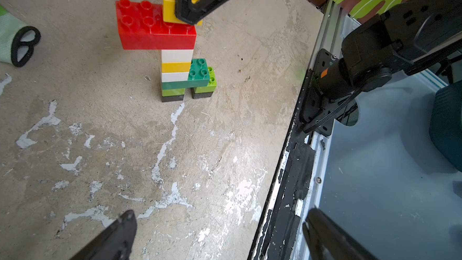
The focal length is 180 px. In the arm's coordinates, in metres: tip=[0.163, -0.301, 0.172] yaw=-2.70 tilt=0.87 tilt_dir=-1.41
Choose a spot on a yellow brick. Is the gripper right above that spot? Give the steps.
Yellow brick: at (177, 67)
Where the gripper would land: (188, 202)
Gap right in the picture ≈ -0.032 m
Gap up in the picture ≈ 0.133 m
Picture right, in the arm's axes = (cos(yaw), sin(yaw)) = (cos(-2.70), sin(-2.70)) = (-0.904, -0.427)
Picture up, in the arm's axes = (-sin(yaw), cos(yaw)) = (0.427, -0.904)
Move = gap right × picture right + gap up × picture up = -0.032 × (-0.904, -0.427) + 0.133 × (0.427, -0.904) = (0.086, -0.107) m
New position = tip + move = (0.163, -0.301) + (0.086, -0.107) = (0.249, -0.408) m
Length of the move = √(0.086² + (-0.107)²) = 0.137 m
Lined up (within 0.02 m)? 0.137 ≥ 0.02, so no
